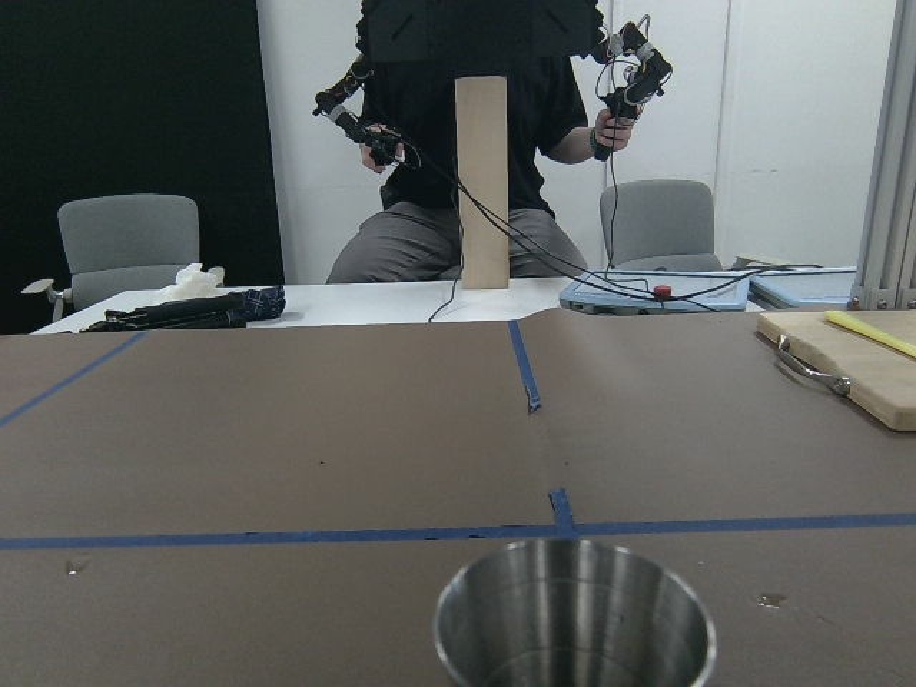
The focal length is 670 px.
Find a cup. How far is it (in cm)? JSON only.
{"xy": [546, 611], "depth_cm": 14.2}
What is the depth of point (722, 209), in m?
2.577
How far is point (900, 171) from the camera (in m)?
0.645
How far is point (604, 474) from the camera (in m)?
0.399
